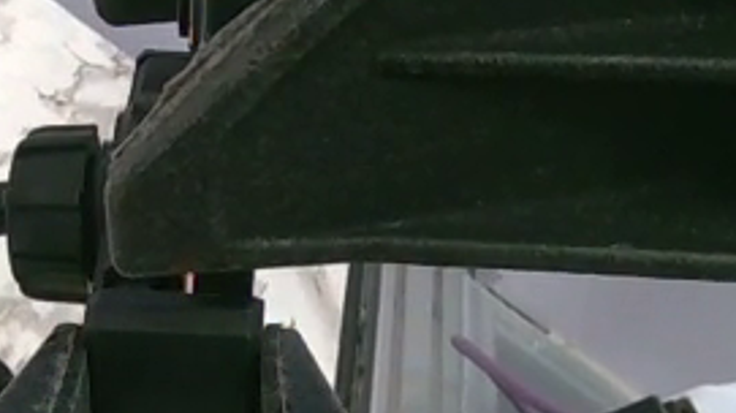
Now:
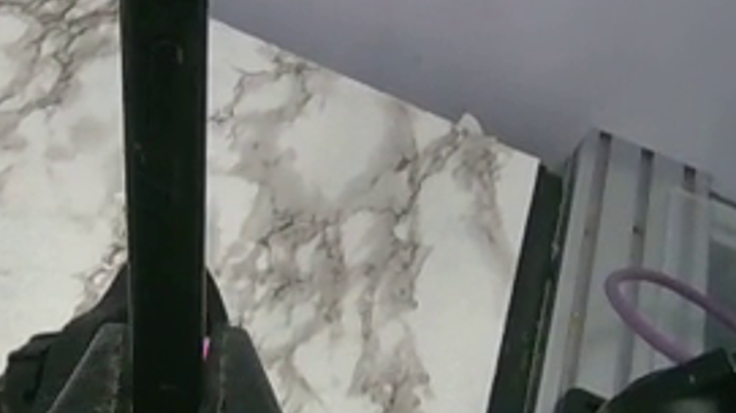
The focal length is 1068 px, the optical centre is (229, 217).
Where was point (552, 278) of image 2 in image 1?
[364, 345]
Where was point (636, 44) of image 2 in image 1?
hidden
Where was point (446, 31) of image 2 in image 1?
hidden
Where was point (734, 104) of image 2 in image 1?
hidden
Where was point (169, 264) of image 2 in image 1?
moved
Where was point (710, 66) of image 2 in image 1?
hidden
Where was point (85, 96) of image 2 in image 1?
out of view
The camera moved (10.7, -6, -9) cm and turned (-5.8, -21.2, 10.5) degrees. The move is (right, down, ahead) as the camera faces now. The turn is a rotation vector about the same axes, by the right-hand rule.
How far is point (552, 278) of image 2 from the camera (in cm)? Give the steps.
In image 1: (364, 345)
Lens distortion: small
Corrected for the turn = (364, 345) rotated by (5.8, 21.2, -10.5) degrees = (817, 176)
Shift in x = 817 - 552 = 265 px
Pixels from centre = 817 - 229 = 588 px
Depth = (focal length * move right - pixels from centre * move ahead) / shift = (1068 * 10.7 - 588 * (-9)) / 265 = (11427.6 - (-5292)) / 265 = 16719.6 / 265 = 63.1 cm
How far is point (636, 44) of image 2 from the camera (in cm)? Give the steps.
In image 1: hidden, so can't triangulate
Depth by eye: about 64.0 cm
